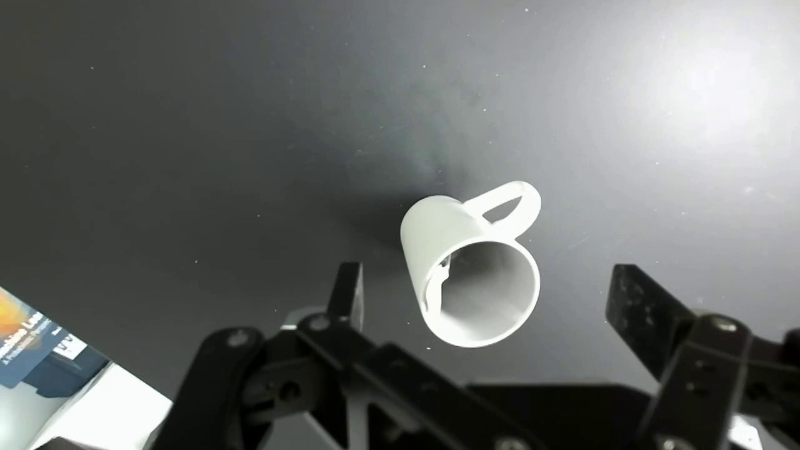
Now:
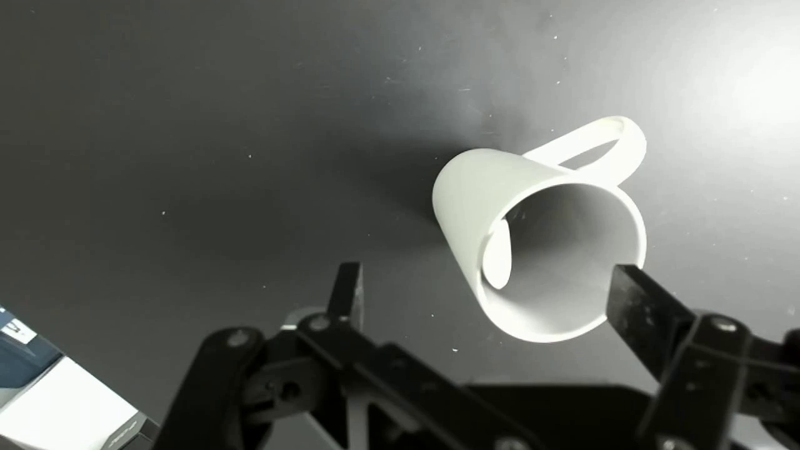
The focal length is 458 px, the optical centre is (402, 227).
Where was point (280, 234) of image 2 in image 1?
[284, 270]
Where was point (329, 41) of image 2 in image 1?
[312, 128]
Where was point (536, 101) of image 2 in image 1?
[474, 157]
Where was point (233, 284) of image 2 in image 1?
[251, 309]
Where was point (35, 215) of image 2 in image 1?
[101, 270]
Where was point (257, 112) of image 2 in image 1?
[262, 183]
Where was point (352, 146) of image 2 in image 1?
[335, 202]
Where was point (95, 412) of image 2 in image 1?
[139, 412]
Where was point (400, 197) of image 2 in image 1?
[374, 236]
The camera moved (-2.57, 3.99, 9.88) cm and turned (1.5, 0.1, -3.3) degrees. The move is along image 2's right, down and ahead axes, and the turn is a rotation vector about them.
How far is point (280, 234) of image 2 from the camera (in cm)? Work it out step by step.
Match in image 1: (284, 270)
Lens distortion: small
Corrected for the turn = (284, 270) rotated by (-1.5, -0.1, 3.3) degrees = (280, 275)
Disparity in y = 275 - 234 = 41 px
Pixels from centre = 275 - 227 = 48 px
Depth = (focal length * move down - pixels from centre * move ahead) / disparity = (458 * 3.99 - 48 * 9.88) / 41 = (1827.42 - 474.24) / 41 = 1353.18 / 41 = 33.0 cm
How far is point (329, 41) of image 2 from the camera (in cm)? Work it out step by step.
Match in image 1: (312, 128)
Lens distortion: small
Corrected for the turn = (312, 128) rotated by (-1.5, -0.1, 3.3) degrees = (317, 135)
Disparity in y = 135 - 41 = 94 px
Pixels from centre = 135 - 227 = -92 px
Depth = (focal length * move down - pixels from centre * move ahead) / disparity = (458 * 3.99 - (-92) * 9.88) / 94 = (1827.42 - (-908.96)) / 94 = 2736.38 / 94 = 29.1 cm
